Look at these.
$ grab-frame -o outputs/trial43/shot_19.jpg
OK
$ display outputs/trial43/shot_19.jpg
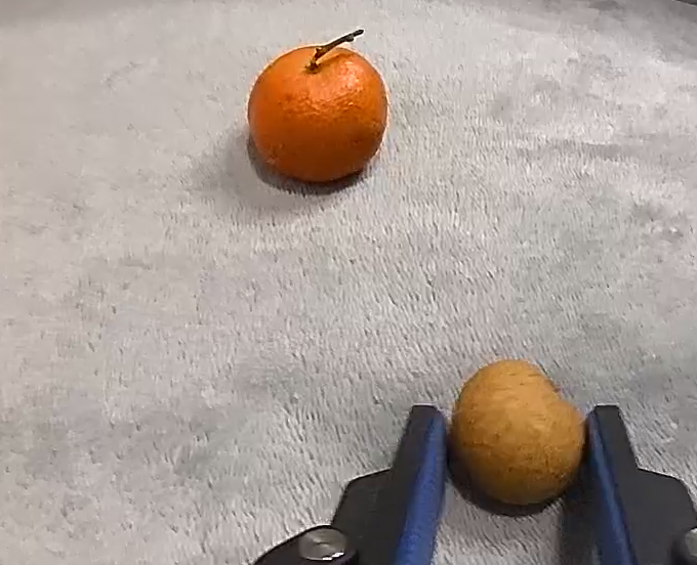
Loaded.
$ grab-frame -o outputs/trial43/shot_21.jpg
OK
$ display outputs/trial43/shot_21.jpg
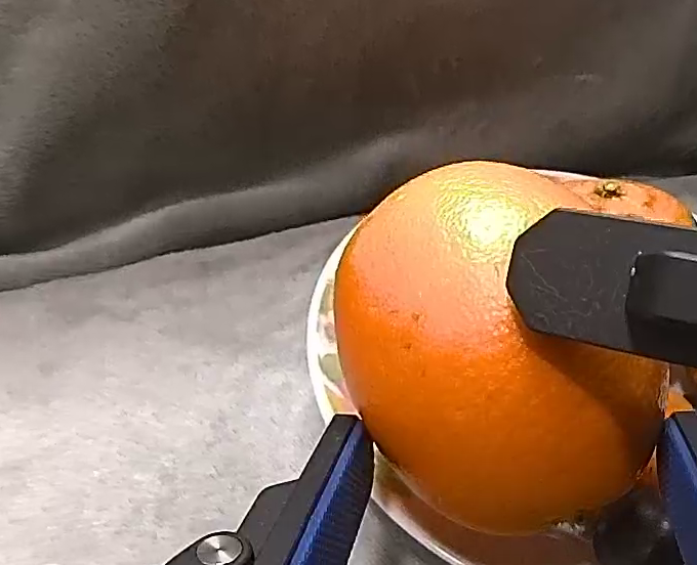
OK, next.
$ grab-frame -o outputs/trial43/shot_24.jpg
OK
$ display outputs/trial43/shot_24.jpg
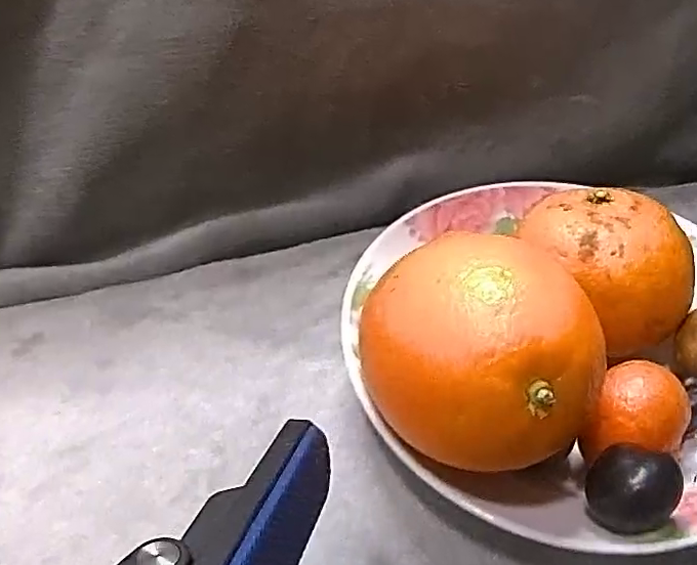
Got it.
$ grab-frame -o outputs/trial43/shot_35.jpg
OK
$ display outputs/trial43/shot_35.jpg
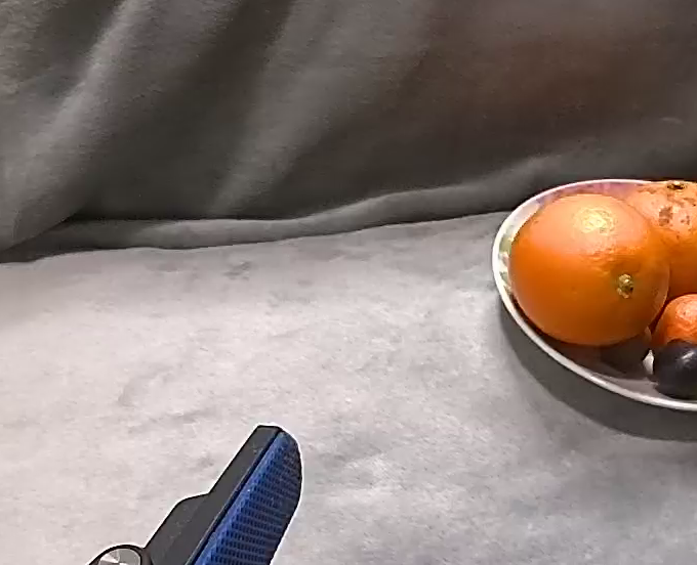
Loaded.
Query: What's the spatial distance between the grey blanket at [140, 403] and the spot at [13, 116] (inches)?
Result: 7.0 inches
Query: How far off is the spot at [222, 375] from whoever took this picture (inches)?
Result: 11.4 inches
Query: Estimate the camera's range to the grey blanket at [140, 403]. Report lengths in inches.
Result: 10.9 inches
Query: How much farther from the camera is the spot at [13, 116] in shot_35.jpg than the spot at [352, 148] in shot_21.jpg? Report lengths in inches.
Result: 2.0 inches
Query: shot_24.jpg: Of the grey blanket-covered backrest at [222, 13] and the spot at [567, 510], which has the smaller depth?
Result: The spot at [567, 510]
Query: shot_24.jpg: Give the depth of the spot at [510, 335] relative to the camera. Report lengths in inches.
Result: 5.5 inches
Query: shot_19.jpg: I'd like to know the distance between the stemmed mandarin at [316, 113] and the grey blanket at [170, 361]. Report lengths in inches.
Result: 2.6 inches
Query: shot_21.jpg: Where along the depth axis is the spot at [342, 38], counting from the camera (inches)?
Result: 8.7 inches
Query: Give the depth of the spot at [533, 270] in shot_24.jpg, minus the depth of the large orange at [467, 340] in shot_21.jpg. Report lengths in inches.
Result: 2.1 inches
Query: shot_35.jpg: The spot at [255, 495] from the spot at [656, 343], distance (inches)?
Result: 8.2 inches
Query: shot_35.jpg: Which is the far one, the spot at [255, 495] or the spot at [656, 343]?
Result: The spot at [656, 343]
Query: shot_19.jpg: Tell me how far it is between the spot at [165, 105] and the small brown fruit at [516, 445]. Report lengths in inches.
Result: 5.5 inches
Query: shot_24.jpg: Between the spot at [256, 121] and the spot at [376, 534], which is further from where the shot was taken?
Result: The spot at [256, 121]
